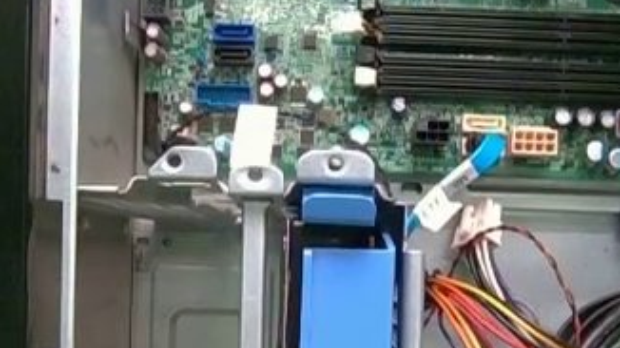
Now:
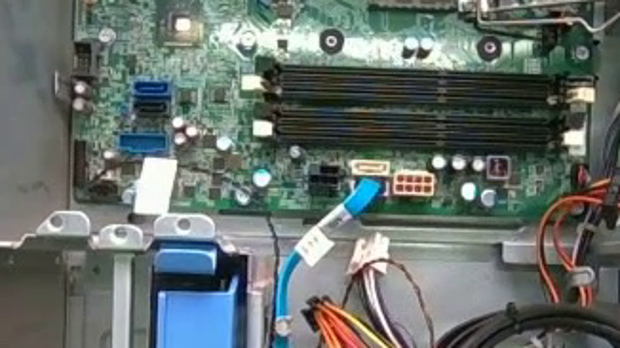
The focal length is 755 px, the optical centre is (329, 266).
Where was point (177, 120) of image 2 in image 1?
[264, 69]
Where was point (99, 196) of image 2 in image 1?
hidden
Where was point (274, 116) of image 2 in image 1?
[376, 64]
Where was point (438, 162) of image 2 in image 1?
[562, 117]
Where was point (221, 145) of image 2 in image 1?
[313, 97]
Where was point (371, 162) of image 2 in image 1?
[484, 117]
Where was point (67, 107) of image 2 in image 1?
[136, 54]
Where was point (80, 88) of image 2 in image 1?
[153, 31]
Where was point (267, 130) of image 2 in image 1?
[370, 78]
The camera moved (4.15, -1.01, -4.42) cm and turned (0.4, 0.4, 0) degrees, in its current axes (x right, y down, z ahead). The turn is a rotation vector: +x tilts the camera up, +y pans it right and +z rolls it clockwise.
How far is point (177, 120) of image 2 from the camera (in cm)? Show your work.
Match in image 1: (264, 69)
Lens distortion: small
Without the rotation = (264, 69) rotated by (-0.4, -0.4, 0) degrees = (259, 74)
Disparity in x = 259 - 177 = 82 px
Pixels from centre = 259 - 329 = -70 px
Depth = (focal length · move right - pixels from centre · move ahead) / disparity = (755 · 4.15 - (-70) · (-4.42)) / 82 = (3133.25 - 309.4) / 82 = 2823.85 / 82 = 34.4 cm
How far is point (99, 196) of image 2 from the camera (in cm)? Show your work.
Match in image 1: hidden, so can't triangulate
Depth ≈ 35.8 cm
